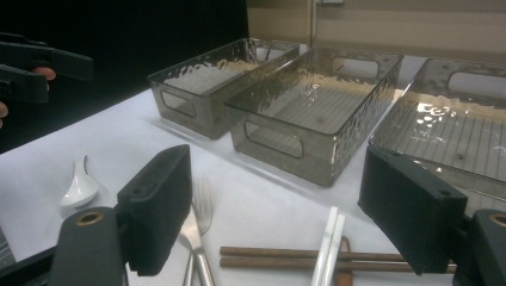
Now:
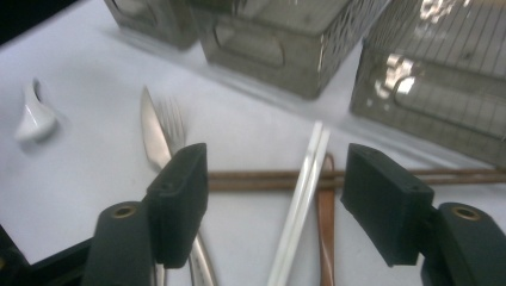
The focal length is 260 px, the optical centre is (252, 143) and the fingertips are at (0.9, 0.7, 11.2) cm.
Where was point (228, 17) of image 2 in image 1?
[256, 115]
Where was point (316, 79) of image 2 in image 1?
[330, 170]
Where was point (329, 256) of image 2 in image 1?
out of view
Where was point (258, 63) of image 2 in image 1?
[280, 154]
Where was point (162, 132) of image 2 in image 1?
[193, 208]
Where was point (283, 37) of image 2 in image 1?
[303, 134]
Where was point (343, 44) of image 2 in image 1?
[352, 142]
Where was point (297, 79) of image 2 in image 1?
[313, 169]
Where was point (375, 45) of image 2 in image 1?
[379, 144]
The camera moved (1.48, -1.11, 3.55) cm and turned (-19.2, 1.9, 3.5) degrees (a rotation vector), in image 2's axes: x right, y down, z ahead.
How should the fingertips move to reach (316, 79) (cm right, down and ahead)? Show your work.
Same point in image 1: (330, 170)
Lens distortion: small
With the camera's turn undone = (330, 170) rotated by (19.2, -1.9, -3.5) degrees = (321, 77)
Disparity in x = 321 − 316 = 5 px, too small to triangulate
Depth ≈ 24.3 cm
Right of the camera = (x − centre x) × depth / focal length = (316 − 252) × 24.3 / 260 = 6.0 cm
Down from the camera = (y − centre y) × depth / focal length = (79 − 143) × 24.3 / 260 = -6.0 cm
From the fingertips = (right, down, depth) − fingertips = (6.0, -6.0, 24.3) − (0.9, 0.7, 11.2) = (5.1, -6.7, 13.1) cm
Is that point where the fingertips would close? no
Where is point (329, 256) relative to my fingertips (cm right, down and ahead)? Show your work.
Same point in image 1: out of view, so can't triangulate
Depth ≈ 17.5 cm
Right of the camera = (x − centre x) × depth / focal length = (329 − 252) × 17.5 / 260 = 5.2 cm
Down from the camera = (y − centre y) × depth / focal length = (256 − 143) × 17.5 / 260 = 7.6 cm
From the fingertips = (right, down, depth) − fingertips = (5.2, 7.6, 17.5) − (0.9, 0.7, 11.2) = (4.3, 6.9, 6.3) cm
Is that point where the fingertips would close? no
